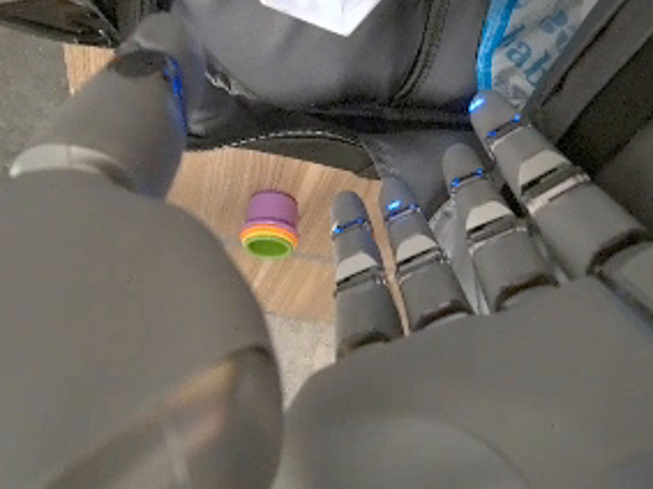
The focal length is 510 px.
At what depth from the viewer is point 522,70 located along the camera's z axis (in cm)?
26.4

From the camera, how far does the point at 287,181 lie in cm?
52.7

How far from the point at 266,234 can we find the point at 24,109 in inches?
23.20

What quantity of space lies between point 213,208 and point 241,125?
0.294m

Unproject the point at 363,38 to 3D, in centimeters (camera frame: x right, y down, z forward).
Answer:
(2.2, -10.9, 28.5)

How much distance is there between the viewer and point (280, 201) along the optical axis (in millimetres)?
540

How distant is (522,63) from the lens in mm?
262

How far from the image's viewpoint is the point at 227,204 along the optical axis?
1.881ft

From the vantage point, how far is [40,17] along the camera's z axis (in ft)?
1.012

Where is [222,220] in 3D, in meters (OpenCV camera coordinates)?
(-0.117, -0.028, 0.605)

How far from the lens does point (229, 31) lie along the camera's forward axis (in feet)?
0.894

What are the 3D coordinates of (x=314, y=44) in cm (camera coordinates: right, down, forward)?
(-0.6, -10.4, 28.4)

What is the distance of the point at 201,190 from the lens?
55.2cm

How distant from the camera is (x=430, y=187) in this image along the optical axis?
28.5cm
